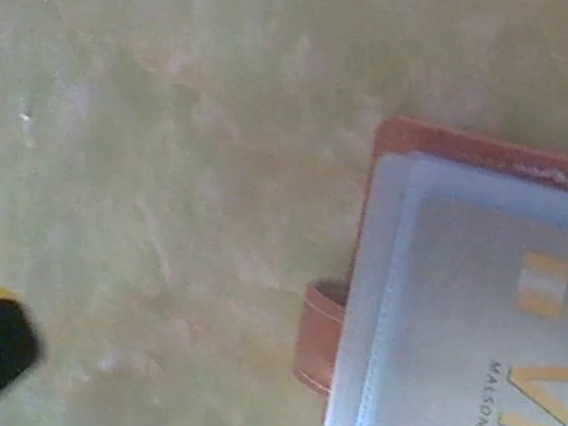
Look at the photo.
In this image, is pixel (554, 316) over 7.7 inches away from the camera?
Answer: No.
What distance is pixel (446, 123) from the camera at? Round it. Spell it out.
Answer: Six inches.
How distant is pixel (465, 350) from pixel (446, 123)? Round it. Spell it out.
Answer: Two inches.
